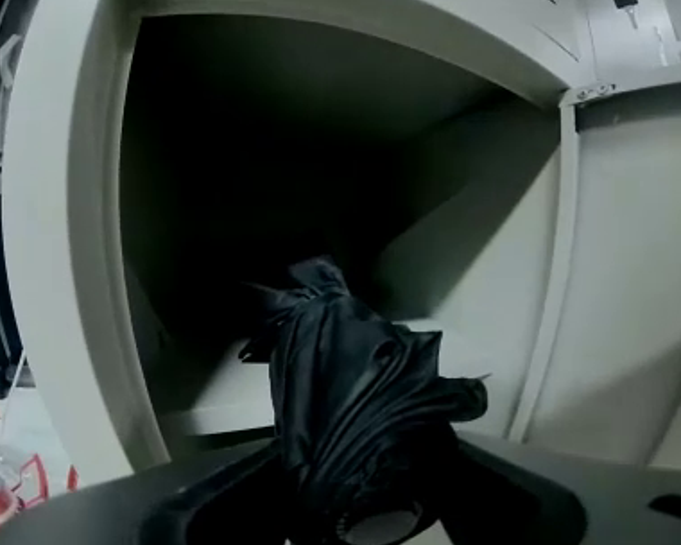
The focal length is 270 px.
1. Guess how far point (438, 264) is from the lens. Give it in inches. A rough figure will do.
approx. 12 inches
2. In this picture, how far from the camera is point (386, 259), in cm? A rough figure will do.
approx. 43 centimeters
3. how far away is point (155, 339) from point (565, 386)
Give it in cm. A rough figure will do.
approx. 33 centimeters
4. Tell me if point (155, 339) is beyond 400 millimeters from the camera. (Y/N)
N
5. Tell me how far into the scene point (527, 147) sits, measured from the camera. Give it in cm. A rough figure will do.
approx. 18 centimeters
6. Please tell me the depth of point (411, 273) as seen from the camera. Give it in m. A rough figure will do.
approx. 0.36 meters
